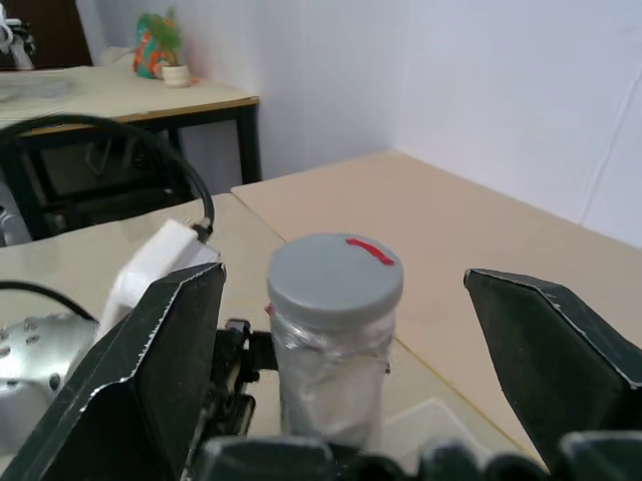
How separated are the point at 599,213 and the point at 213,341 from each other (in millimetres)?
663

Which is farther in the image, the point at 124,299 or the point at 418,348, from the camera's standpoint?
the point at 418,348

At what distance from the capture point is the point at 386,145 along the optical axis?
2.938ft

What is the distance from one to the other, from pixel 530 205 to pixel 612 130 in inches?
6.53

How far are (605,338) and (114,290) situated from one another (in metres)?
0.145

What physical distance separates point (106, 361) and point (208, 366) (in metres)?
0.032

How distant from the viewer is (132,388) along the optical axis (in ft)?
0.190

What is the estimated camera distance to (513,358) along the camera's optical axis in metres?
0.081

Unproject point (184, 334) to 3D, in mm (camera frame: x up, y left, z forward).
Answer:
(-18, 25, 74)

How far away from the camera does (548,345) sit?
0.071 metres

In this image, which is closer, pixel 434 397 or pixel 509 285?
pixel 509 285

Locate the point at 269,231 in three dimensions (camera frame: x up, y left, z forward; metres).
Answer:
(0.011, 0.069, 0.576)

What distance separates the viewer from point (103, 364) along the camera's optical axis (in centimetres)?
6.0

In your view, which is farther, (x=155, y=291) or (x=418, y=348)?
(x=418, y=348)

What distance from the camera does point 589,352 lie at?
0.204 ft

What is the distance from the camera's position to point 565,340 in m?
0.067

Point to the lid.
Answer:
[335, 276]

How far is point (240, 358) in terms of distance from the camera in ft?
0.649
